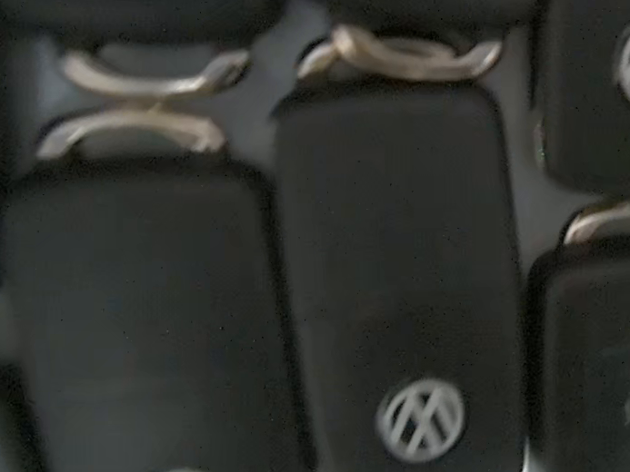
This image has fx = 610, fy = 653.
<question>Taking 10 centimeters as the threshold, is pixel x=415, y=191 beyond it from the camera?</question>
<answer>no</answer>
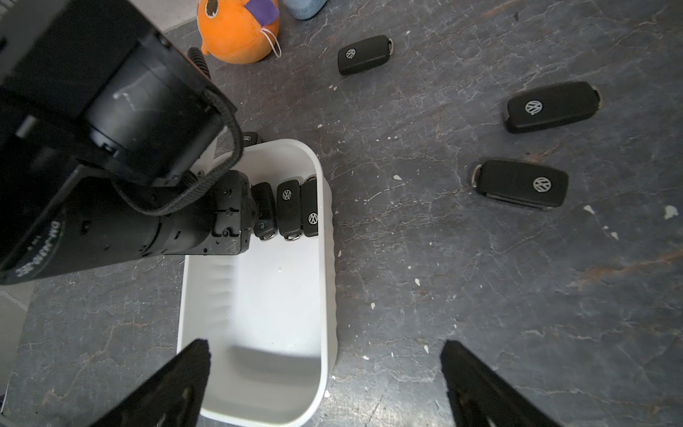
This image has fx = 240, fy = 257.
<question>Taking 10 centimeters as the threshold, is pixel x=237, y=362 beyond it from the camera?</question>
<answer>yes</answer>
